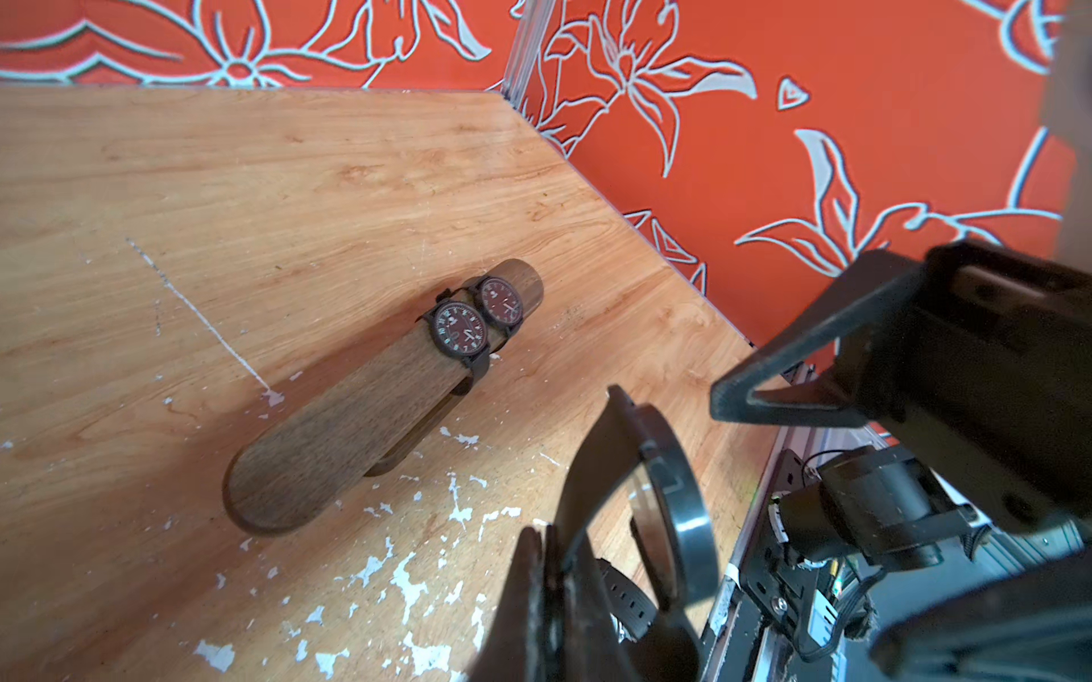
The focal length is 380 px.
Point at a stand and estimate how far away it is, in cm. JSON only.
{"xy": [379, 402], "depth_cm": 22.7}
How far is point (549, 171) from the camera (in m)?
0.647
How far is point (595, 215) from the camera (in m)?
0.626
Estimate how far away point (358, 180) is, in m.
0.441
